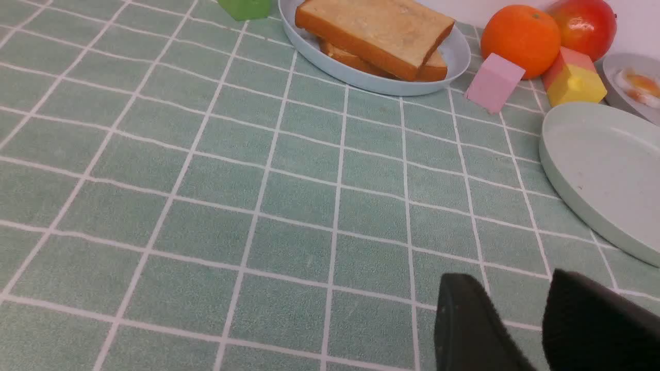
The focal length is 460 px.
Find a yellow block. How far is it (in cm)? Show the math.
Location: (576, 86)
Opposite edges: (574, 65), (577, 100)
Apparent size = sqrt((577 - 574)**2 + (100 - 65)**2) = 35 px
Physical size ~ 3.5 cm
Distance = focal length * physical size / apparent size = 460 * 3.5 / 35 = 46.0 cm
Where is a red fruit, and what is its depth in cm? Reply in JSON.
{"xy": [585, 17], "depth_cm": 46.6}
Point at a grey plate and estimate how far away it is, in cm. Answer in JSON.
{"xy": [455, 48], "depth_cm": 47.0}
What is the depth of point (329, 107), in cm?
36.0
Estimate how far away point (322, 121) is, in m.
0.34
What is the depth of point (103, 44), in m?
0.34
